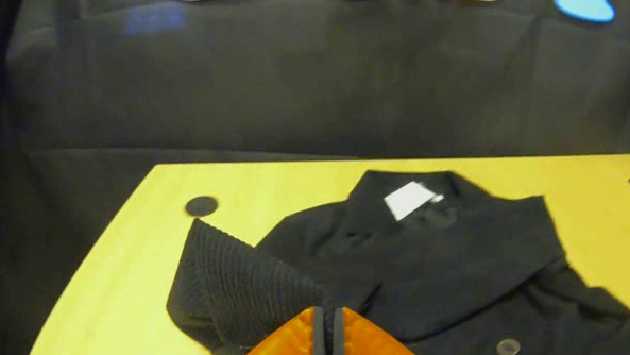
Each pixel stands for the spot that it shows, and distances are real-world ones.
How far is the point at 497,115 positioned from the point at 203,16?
0.618m

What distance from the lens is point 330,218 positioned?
1.364 feet

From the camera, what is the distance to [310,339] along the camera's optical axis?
4.35 inches

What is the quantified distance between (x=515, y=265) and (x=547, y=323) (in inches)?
3.38

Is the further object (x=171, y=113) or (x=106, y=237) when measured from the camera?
(x=171, y=113)

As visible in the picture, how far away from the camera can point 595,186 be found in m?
0.449

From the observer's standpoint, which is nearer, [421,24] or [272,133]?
[421,24]

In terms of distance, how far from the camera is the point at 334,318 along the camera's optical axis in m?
0.126

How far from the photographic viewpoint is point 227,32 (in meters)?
0.560

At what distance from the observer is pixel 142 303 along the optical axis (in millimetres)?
301

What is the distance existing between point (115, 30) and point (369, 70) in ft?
1.776

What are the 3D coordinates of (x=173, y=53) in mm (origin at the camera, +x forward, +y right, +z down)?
(583, -283, -274)

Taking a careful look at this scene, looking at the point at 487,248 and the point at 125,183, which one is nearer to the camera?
the point at 487,248

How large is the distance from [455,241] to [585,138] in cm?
53.4

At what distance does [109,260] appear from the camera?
0.351 metres

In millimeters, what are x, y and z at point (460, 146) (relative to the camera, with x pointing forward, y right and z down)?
(636, 295, -71)

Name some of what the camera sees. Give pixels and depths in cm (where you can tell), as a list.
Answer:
- sleeve (233, 291)
- wooden table (111, 334): 25.8 cm
- black garment (504, 302): 27.7 cm

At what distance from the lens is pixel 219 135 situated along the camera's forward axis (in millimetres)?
661
